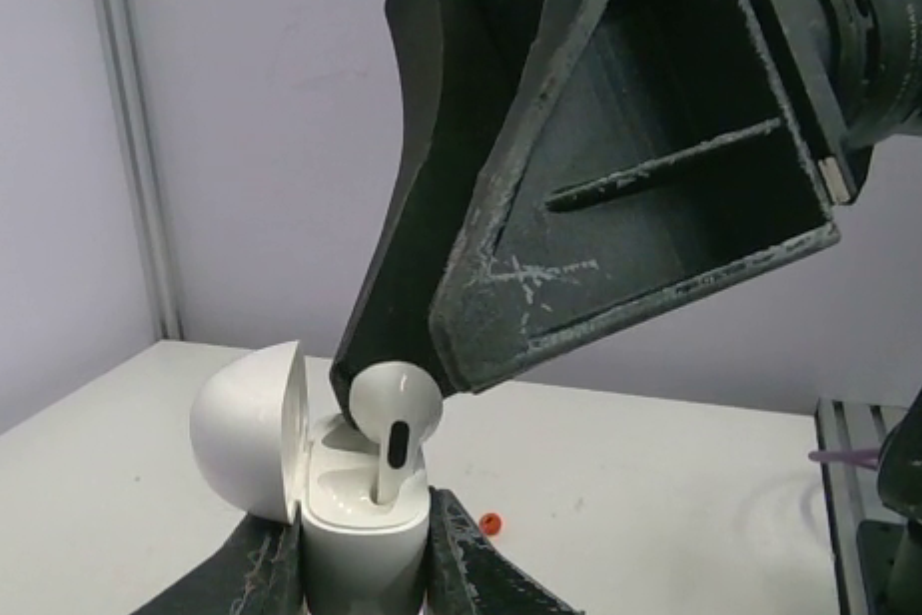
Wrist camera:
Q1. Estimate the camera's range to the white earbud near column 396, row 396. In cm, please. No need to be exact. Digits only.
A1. 14

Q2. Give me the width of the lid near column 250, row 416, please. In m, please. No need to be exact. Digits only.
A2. 0.02

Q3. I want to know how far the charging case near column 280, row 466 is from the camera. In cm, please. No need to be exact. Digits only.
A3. 12

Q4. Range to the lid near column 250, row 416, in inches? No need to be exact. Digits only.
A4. 5

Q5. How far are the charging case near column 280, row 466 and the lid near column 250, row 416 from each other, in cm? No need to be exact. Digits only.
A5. 1

